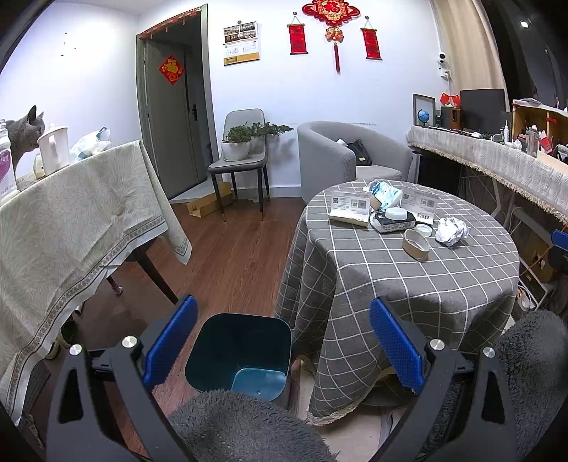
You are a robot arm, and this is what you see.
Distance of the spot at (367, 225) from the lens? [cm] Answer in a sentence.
The spot at (367, 225) sits 35.9 cm from the camera.
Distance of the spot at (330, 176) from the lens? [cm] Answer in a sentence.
The spot at (330, 176) sits 116.7 cm from the camera.
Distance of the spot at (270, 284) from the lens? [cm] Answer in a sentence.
The spot at (270, 284) sits 101.6 cm from the camera.
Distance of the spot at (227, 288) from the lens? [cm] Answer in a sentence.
The spot at (227, 288) sits 100.0 cm from the camera.
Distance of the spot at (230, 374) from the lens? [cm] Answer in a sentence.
The spot at (230, 374) sits 58.9 cm from the camera.
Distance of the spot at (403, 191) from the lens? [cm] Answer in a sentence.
The spot at (403, 191) sits 36.7 cm from the camera.
